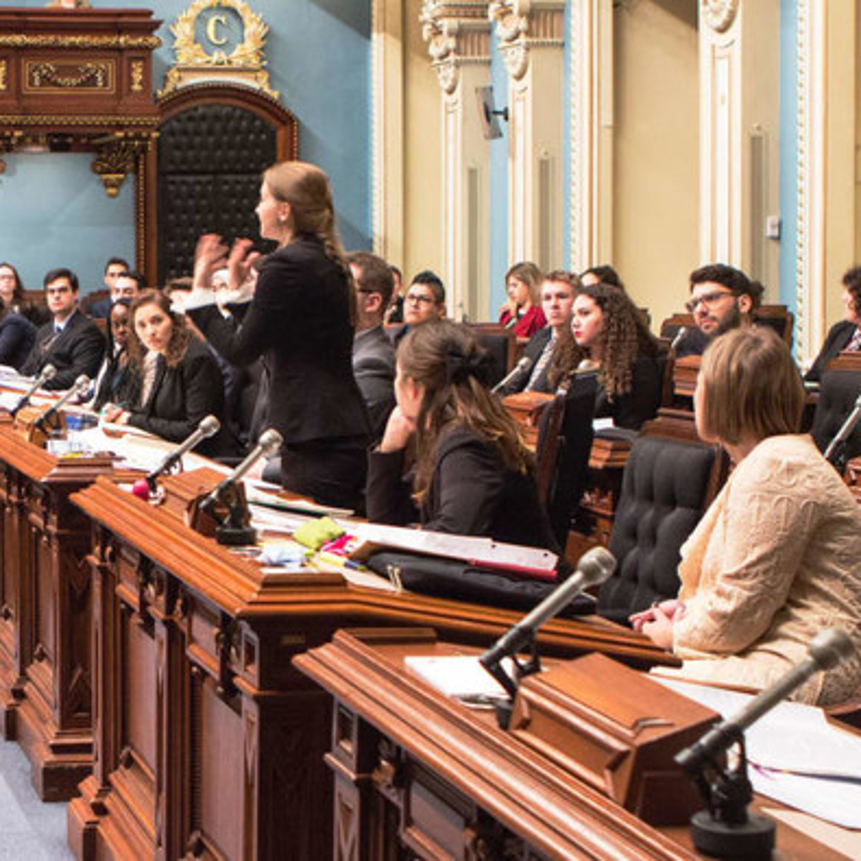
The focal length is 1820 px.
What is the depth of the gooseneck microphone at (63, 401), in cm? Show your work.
Edges: (37, 427), (89, 377)
Real size across the line of sight ~ 20.3 cm
Size in the image = sqrt((89 - 37)**2 + (427 - 377)**2) = 72 px
Distance = focal length * real size / size in the image = 1820 * 20.3 / 72 = 513.1 cm
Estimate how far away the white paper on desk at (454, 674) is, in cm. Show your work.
Edges: (403, 660), (506, 697)
Real size across the line of sight ~ 12.6 cm
Size in the image = sqrt((506 - 403)**2 + (697 - 660)**2) = 109 px
Distance = focal length * real size / size in the image = 1820 * 12.6 / 109 = 210.4 cm
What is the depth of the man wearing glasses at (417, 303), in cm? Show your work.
Edges: (433, 272), (397, 346)
Real size across the line of sight ~ 36.5 cm
Size in the image = sqrt((433 - 397)**2 + (346 - 272)**2) = 82 px
Distance = focal length * real size / size in the image = 1820 * 36.5 / 82 = 810.1 cm
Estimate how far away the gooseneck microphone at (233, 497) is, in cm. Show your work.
Edges: (267, 430), (236, 546)
Real size across the line of sight ~ 19.8 cm
Size in the image = sqrt((267 - 236)**2 + (546 - 430)**2) = 120 px
Distance = focal length * real size / size in the image = 1820 * 19.8 / 120 = 300.3 cm
